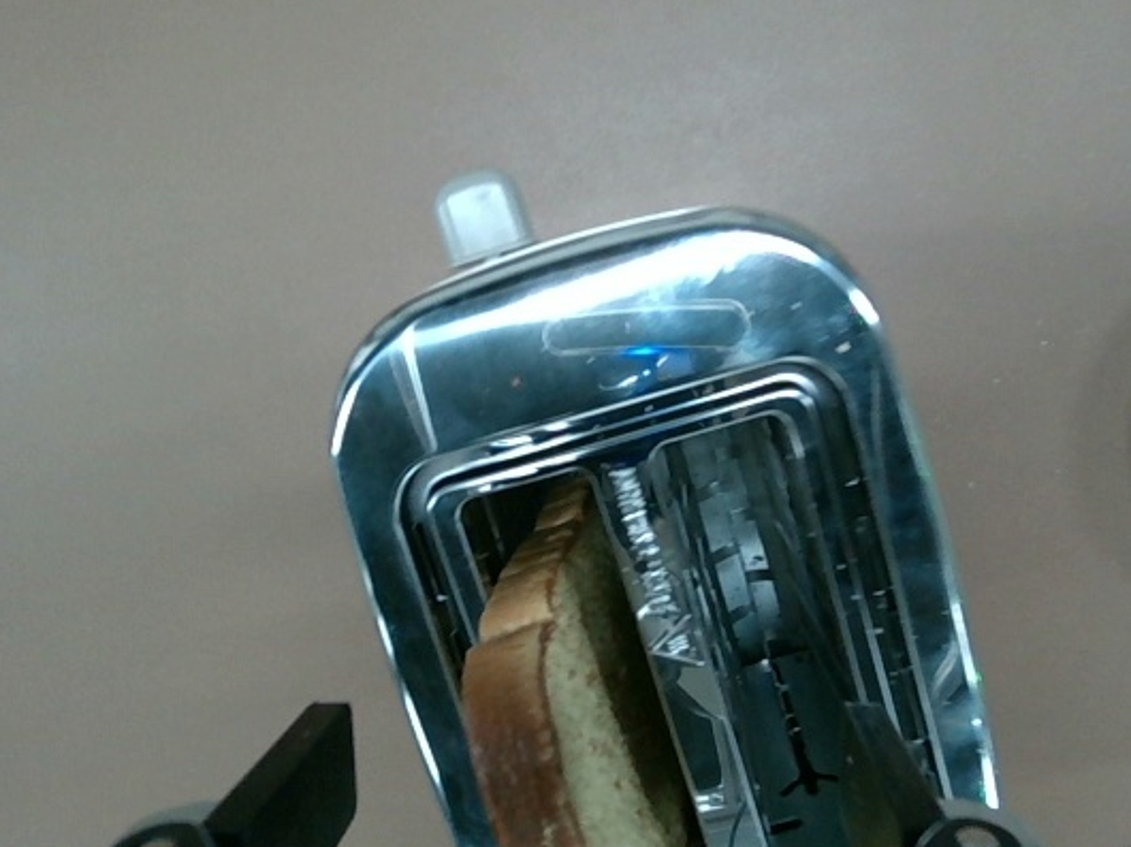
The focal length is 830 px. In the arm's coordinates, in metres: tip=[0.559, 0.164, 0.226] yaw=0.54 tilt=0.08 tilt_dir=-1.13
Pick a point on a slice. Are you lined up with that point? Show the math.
Slice: pixel (581, 777)
Going straight down, the gripper lands at: (621, 550)
Gap right in the image ≈ -0.006 m
Gap up in the image ≈ -0.026 m
Image right, in the arm's axes = (cos(yaw), sin(yaw)) = (cos(0.54), sin(0.54)) = (0.858, 0.514)
Image up, in the arm's axes = (-sin(yaw), cos(yaw)) = (-0.514, 0.858)
Move = gap right × image right + gap up × image up = -0.006 × (0.858, 0.514) + (-0.026) × (-0.514, 0.858) = (0.008, -0.025) m
New position = tip + move = (0.559, 0.164) + (0.008, -0.025) = (0.567, 0.139) m
Distance to move = √(0.008² + (-0.025)²) = 0.026 m
Lined up (within 0.02 m)? 0.026 ≥ 0.02, so no
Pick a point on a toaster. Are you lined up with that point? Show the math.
Toaster: pixel (690, 361)
Going straight down, the gripper lands at: (621, 550)
Gap right in the image ≈ 0.021 m
Gap up in the image ≈ 0.066 m
Image right, in the arm's axes = (cos(yaw), sin(yaw)) = (cos(0.54), sin(0.54)) = (0.858, 0.514)
Image up, in the arm's axes = (-sin(yaw), cos(yaw)) = (-0.514, 0.858)
Move = gap right × image right + gap up × image up = 0.021 × (0.858, 0.514) + 0.066 × (-0.514, 0.858) = (-0.016, 0.067) m
New position = tip + move = (0.559, 0.164) + (-0.016, 0.067) = (0.543, 0.231) m
Distance to move = √((-0.016)² + 0.067²) = 0.069 m
Lined up (within 0.02 m)? 0.069 ≥ 0.02, so no
